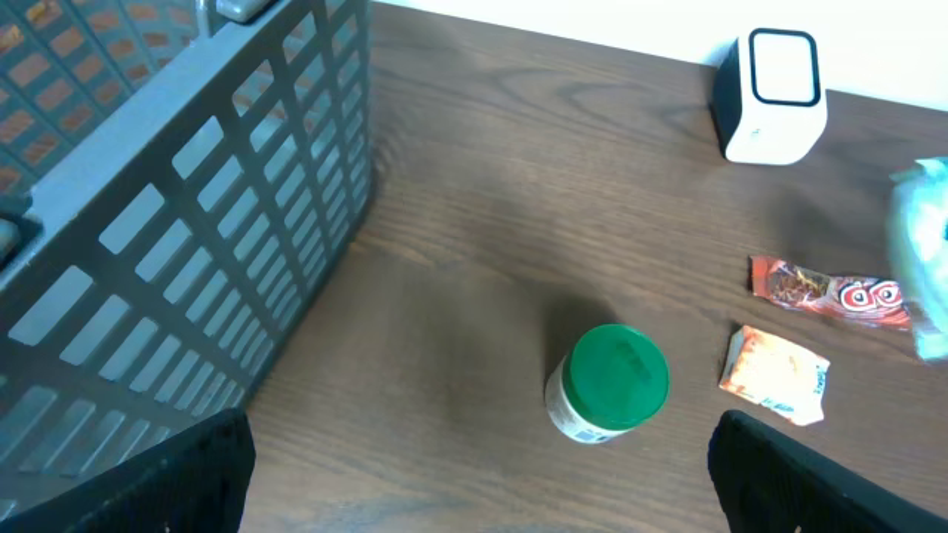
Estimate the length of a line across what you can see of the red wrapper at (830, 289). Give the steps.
Physical size ≈ 3.6 cm
Opposite edges: (825, 315), (833, 275)
Apparent size = sqrt((833 - 825)^2 + (315 - 275)^2) = 41 px
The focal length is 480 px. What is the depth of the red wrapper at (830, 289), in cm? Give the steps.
Depth = focal length * physical size / apparent size = 480 * 3.6 / 41 = 42.1 cm
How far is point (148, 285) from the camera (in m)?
0.185
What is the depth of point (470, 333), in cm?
40.4
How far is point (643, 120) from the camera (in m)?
0.535
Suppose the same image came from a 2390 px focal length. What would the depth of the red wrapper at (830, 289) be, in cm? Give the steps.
Depth = focal length * physical size / apparent size = 2390 * 3.6 / 41 = 209.9 cm
